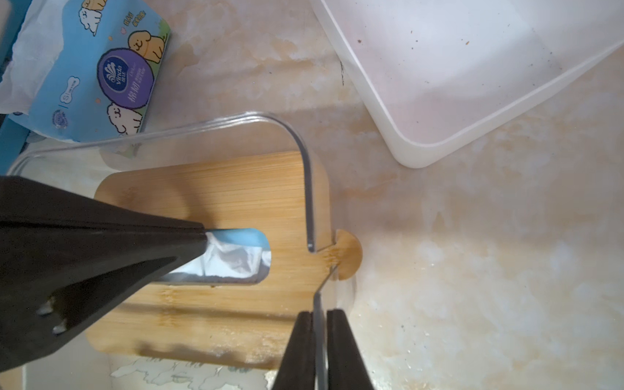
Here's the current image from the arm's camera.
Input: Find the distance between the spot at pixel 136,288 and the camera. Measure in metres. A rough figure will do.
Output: 0.13 m
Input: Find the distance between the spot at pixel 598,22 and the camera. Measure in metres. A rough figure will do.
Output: 0.16 m
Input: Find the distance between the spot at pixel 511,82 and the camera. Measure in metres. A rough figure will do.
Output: 0.17 m
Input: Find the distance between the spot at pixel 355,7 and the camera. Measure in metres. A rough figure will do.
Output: 0.21 m
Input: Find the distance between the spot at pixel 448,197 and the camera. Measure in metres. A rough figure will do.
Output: 0.17 m
